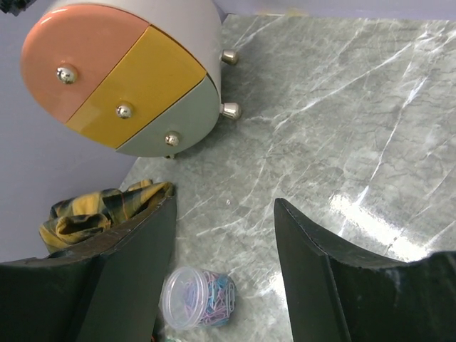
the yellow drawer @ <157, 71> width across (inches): 3.0
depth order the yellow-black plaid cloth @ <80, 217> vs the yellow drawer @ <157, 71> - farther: yellow-black plaid cloth
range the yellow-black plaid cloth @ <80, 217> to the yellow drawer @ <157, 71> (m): 0.279
